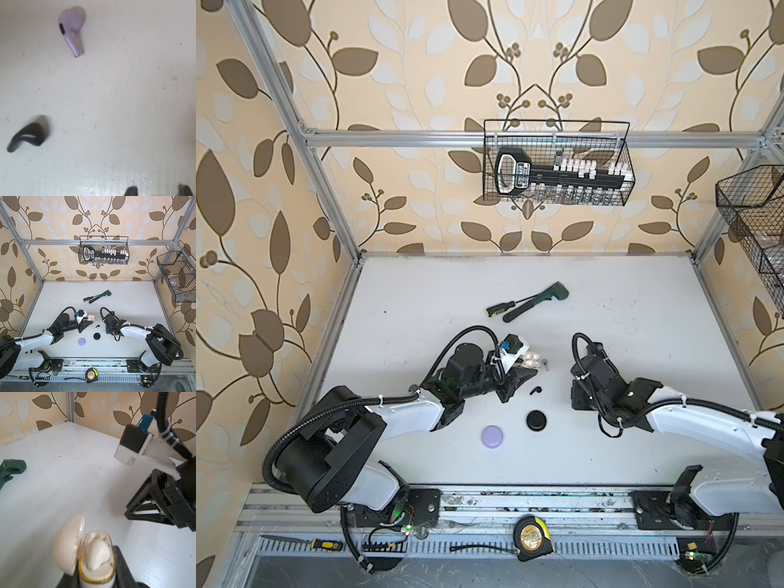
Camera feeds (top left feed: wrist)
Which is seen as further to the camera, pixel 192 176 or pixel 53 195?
pixel 53 195

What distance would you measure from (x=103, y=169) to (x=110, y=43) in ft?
0.27

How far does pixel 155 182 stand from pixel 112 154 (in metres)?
0.03

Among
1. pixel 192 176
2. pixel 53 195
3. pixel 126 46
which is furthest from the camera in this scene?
pixel 53 195

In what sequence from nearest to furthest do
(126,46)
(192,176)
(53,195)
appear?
(192,176) < (126,46) < (53,195)

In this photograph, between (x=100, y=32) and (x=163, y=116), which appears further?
(x=100, y=32)

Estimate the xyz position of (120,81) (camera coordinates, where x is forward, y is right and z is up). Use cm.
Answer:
(15.0, 1.7, 1.1)

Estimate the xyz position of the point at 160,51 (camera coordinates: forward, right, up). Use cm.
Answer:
(13.8, 4.3, 3.0)

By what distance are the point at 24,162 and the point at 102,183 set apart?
0.202ft

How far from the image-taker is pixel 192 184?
5.00 inches

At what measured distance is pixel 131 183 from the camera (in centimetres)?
14.5

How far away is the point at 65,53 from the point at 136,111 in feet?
0.23

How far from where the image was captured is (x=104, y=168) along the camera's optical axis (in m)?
0.15

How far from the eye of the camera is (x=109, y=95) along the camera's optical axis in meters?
0.15

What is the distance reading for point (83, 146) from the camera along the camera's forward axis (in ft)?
0.53

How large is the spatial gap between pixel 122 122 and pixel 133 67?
3.7cm

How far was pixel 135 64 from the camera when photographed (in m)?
0.15

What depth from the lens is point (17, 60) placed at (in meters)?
0.19

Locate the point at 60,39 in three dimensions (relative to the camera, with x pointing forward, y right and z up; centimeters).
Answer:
(17.2, -2.7, 4.3)

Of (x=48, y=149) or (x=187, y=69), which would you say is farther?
(x=48, y=149)

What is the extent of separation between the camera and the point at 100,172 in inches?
6.08

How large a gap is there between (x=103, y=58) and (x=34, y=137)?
0.229 ft

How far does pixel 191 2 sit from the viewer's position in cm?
12.9
